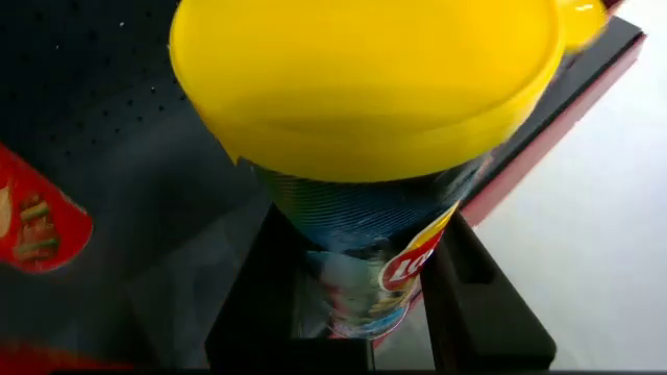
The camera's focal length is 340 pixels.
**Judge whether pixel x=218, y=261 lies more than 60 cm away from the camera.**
No

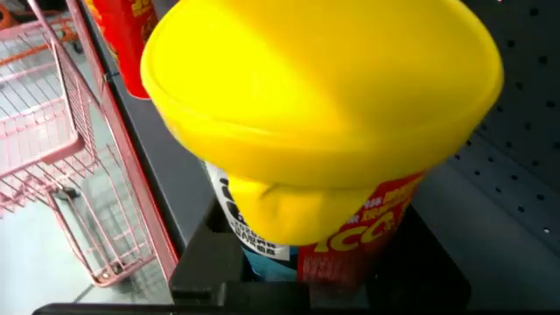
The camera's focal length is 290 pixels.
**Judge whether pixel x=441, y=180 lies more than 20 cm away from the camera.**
Yes

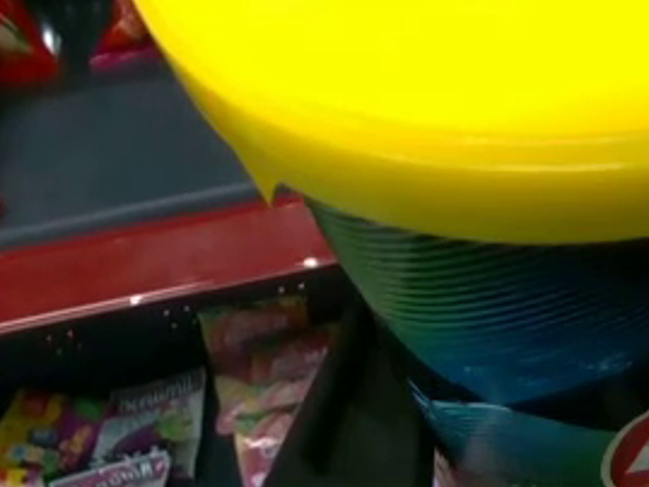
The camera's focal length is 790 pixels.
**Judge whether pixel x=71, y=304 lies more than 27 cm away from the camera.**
Yes

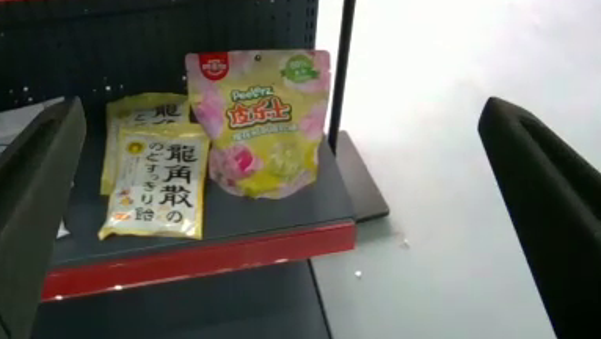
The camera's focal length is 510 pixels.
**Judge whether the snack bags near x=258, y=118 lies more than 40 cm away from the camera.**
Yes

